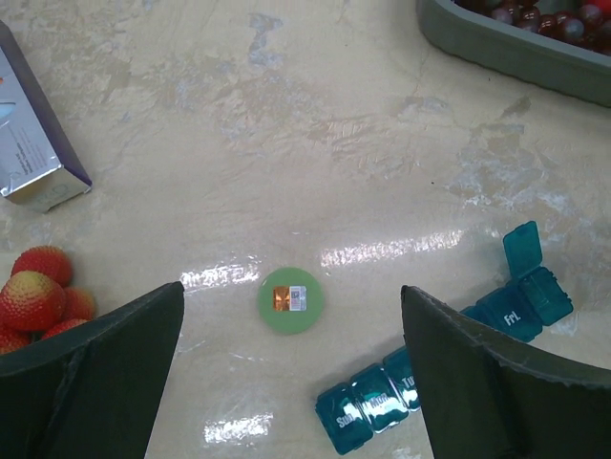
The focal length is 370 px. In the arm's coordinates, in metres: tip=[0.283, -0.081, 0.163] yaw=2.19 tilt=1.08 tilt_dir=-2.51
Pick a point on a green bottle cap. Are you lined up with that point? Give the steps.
Green bottle cap: pixel (291, 300)
Going straight down, the gripper lands at: (304, 308)
Gap right in the picture ≈ -0.010 m
Gap up in the picture ≈ 0.006 m
Picture right, in the arm's axes = (cos(yaw), sin(yaw)) = (cos(2.19), sin(2.19)) = (-0.580, 0.814)
Picture up, in the arm's axes = (-sin(yaw), cos(yaw)) = (-0.814, -0.580)
Move = gap right × picture right + gap up × picture up = -0.010 × (-0.580, 0.814) + 0.006 × (-0.814, -0.580) = (0.001, -0.012) m
Goal = tip + move = (0.283, -0.081) + (0.001, -0.012) = (0.284, -0.093) m
Distance to move = √(0.001² + (-0.012)²) = 0.012 m
Lined up (within 0.02 m)? 0.012 < 0.02, so yes
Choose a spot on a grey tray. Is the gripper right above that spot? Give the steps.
Grey tray: pixel (567, 69)
Going straight down, the gripper lands at: (304, 308)
Gap right in the picture ≈ 0.206 m
Gap up in the picture ≈ 0.180 m
Picture right, in the arm's axes = (cos(yaw), sin(yaw)) = (cos(2.19), sin(2.19)) = (-0.580, 0.814)
Picture up, in the arm's axes = (-sin(yaw), cos(yaw)) = (-0.814, -0.580)
Move = gap right × picture right + gap up × picture up = 0.206 × (-0.580, 0.814) + 0.180 × (-0.814, -0.580) = (-0.266, 0.063) m
Goal = tip + move = (0.283, -0.081) + (-0.266, 0.063) = (0.017, -0.018) m
Distance to move = √((-0.266)² + 0.063²) = 0.273 m
Lined up (within 0.02 m)? 0.273 ≥ 0.02, so no
